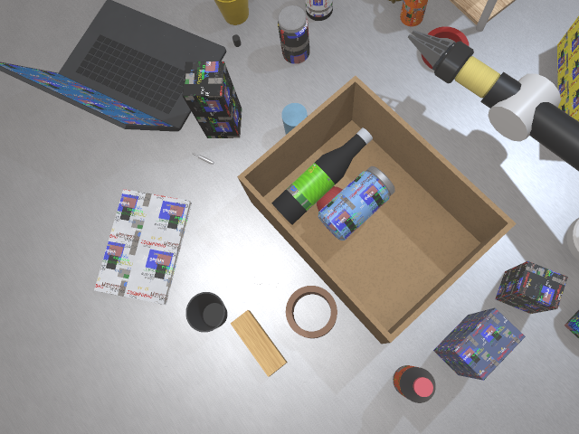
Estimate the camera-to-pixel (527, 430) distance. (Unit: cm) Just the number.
94.0
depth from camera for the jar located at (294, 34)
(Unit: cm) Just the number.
106.4
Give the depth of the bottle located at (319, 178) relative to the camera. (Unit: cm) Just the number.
96.4
